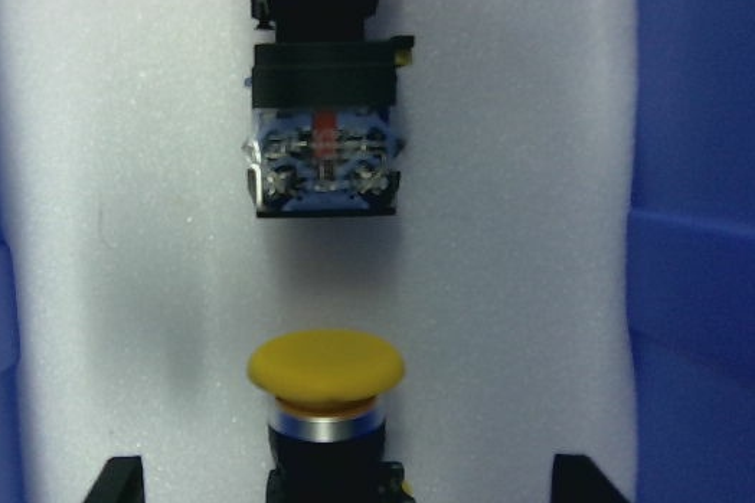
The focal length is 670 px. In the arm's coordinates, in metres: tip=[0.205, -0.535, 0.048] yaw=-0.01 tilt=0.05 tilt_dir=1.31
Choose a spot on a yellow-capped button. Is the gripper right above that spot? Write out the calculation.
Yellow-capped button: pixel (316, 369)
Spot straight below the gripper: (353, 468)
Error right in the picture ≈ -0.008 m
Error up in the picture ≈ 0.024 m
Picture right, in the arm's axes = (cos(yaw), sin(yaw)) = (cos(-0.01), sin(-0.01)) = (1.000, -0.010)
Picture up, in the arm's axes = (-sin(yaw), cos(yaw)) = (0.010, 1.000)
Move = error right * picture right + error up * picture up = -0.008 * (1.000, -0.010) + 0.024 * (0.010, 1.000) = (-0.008, 0.024) m
New position = tip + move = (0.205, -0.535) + (-0.008, 0.024) = (0.197, -0.511) m
Length of the move = sqrt((-0.008)^2 + 0.024^2) = 0.025 m
Lined up (within 0.02 m)? 0.025 >= 0.02, so no
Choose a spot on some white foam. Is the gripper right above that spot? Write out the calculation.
White foam: pixel (156, 283)
Spot straight below the gripper: (353, 468)
Error right in the picture ≈ -0.051 m
Error up in the picture ≈ 0.042 m
Picture right, in the arm's axes = (cos(yaw), sin(yaw)) = (cos(-0.01), sin(-0.01)) = (1.000, -0.010)
Picture up, in the arm's axes = (-sin(yaw), cos(yaw)) = (0.010, 1.000)
Move = error right * picture right + error up * picture up = -0.051 * (1.000, -0.010) + 0.042 * (0.010, 1.000) = (-0.051, 0.043) m
New position = tip + move = (0.205, -0.535) + (-0.051, 0.043) = (0.154, -0.492) m
Length of the move = sqrt((-0.051)^2 + 0.043^2) = 0.067 m
Lined up (within 0.02 m)? 0.067 >= 0.02, so no
